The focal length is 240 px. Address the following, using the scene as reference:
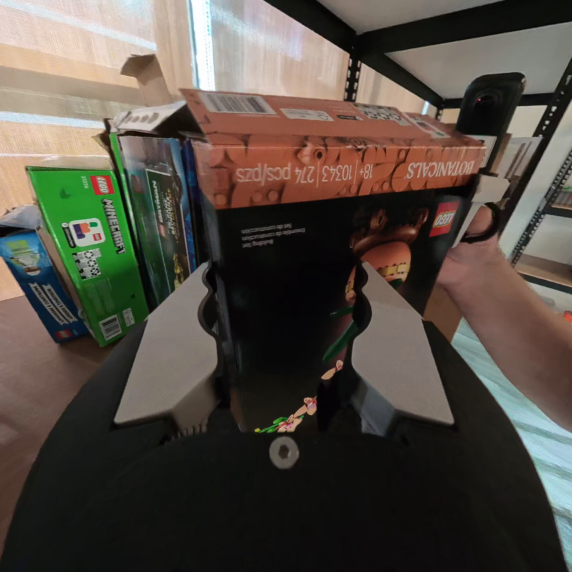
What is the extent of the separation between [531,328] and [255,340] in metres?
0.336

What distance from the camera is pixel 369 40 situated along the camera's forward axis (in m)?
0.786

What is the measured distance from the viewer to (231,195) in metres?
0.093

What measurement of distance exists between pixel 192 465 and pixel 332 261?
0.108 metres

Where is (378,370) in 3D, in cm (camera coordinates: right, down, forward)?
(2.7, 2.5, 7.0)

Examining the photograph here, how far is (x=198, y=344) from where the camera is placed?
79 mm

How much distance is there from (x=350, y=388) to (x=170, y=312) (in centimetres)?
7.0

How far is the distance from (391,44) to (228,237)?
1.051m

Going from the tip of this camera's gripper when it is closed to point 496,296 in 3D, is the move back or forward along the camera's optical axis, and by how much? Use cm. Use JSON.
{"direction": "forward", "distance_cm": 11.0}

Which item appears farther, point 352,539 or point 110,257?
point 110,257

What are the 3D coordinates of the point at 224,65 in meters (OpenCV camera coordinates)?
(-0.149, -0.533, 0.580)

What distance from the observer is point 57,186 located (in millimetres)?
246

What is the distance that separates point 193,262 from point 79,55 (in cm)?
49.5

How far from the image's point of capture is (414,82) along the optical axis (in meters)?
1.211

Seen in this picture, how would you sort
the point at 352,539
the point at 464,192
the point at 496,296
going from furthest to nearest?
the point at 496,296 > the point at 464,192 > the point at 352,539

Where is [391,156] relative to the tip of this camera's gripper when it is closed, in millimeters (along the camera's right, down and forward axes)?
(52, -48, -33)

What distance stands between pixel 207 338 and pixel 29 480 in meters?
0.046

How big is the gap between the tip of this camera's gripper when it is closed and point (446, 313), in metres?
0.443

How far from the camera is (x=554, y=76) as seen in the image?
1000 millimetres

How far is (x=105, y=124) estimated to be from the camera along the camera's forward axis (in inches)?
14.98

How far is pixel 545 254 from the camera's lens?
227.1 cm

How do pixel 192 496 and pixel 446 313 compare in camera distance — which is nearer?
pixel 192 496

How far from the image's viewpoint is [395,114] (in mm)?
153

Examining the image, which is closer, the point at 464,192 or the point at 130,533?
the point at 130,533

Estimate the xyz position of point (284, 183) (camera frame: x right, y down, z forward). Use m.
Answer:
(-0.001, -0.043, 0.100)

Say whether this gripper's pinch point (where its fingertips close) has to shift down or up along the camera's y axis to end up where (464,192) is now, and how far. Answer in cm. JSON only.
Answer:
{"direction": "up", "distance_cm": 5.0}

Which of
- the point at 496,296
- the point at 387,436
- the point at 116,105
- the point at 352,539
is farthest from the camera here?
the point at 116,105
